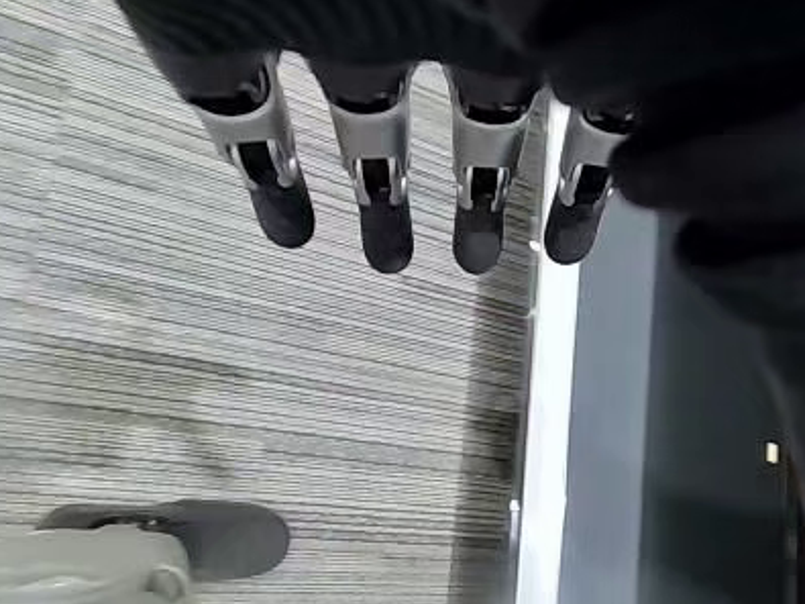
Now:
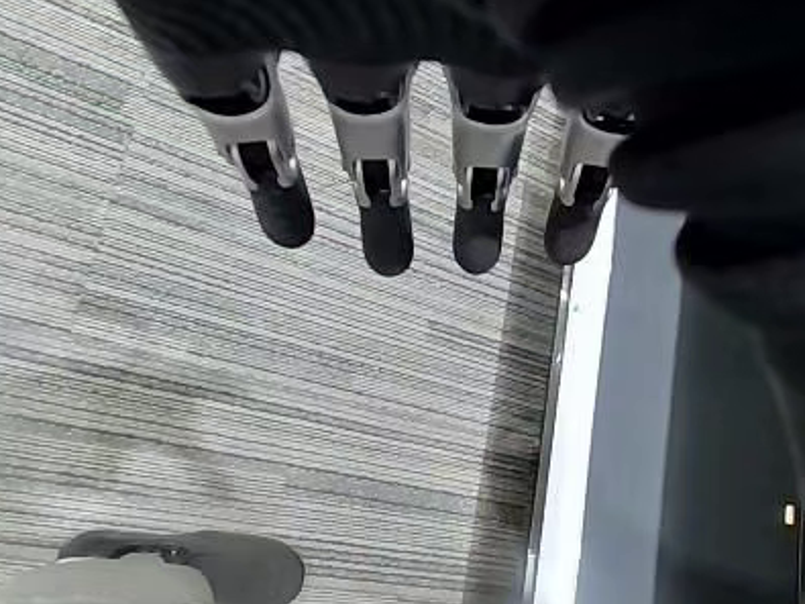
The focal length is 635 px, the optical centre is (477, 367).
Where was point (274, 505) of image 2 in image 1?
[253, 470]
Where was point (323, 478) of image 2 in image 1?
[302, 441]
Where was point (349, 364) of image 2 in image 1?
[320, 323]
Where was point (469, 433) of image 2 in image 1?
[449, 389]
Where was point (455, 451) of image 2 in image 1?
[436, 408]
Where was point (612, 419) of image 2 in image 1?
[592, 365]
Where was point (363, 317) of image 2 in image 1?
[331, 274]
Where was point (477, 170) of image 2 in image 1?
on the gripper
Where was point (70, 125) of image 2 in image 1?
[1, 83]
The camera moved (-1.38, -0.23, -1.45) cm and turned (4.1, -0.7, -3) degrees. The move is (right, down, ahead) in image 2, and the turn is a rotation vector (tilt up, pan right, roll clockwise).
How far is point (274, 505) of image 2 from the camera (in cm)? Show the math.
In image 1: (253, 470)
Lens distortion: small
With the camera's turn undone = (253, 470) rotated by (-4.1, 0.7, 3) degrees = (252, 505)
Shift in x = 252 - 274 = -22 px
Pixels from centre = 252 - 477 = -225 px
Depth = (focal length * move right - pixels from centre * move ahead) / shift = (635 * (-1.38) - (-225) * (-1.45)) / (-22) = (-876.3 - 326.25) / (-22) = -1202.55 / (-22) = 54.7 cm
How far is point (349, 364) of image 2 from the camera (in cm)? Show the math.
In image 1: (320, 323)
Lens distortion: small
With the camera's turn undone = (320, 323) rotated by (-4.1, 0.7, 3) degrees = (330, 361)
Shift in x = 330 - 349 = -19 px
Pixels from centre = 330 - 477 = -147 px
Depth = (focal length * move right - pixels from centre * move ahead) / shift = (635 * (-1.38) - (-147) * (-1.45)) / (-19) = (-876.3 - 213.15) / (-19) = -1089.45 / (-19) = 57.3 cm
